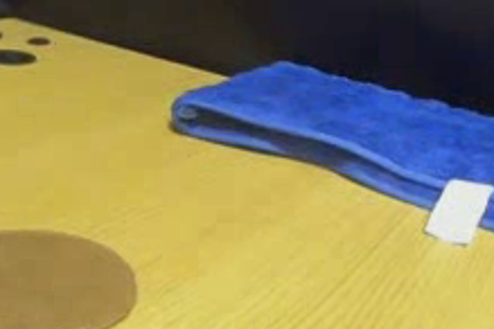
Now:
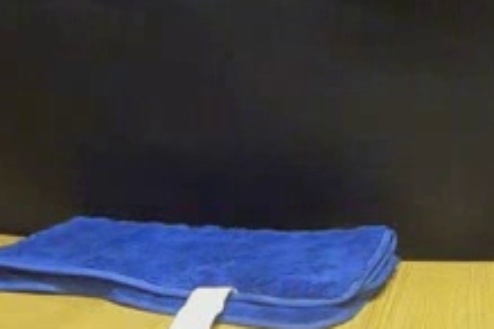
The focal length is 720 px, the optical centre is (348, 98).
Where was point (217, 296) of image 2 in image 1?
[478, 194]
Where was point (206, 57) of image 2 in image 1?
out of view
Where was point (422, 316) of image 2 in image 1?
out of view
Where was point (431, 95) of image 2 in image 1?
out of view
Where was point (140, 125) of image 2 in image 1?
out of view
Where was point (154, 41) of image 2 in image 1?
out of view
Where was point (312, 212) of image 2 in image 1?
out of view
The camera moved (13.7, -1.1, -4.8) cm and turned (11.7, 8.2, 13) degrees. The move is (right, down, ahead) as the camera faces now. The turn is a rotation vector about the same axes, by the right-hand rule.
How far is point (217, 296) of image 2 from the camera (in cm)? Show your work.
Match in image 1: (478, 194)
Lens distortion: too large to triangulate
Estimated depth ~ 51.1 cm
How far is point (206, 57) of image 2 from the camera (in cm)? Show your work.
Match in image 1: out of view, so can't triangulate
Estimated depth ~ 63.5 cm
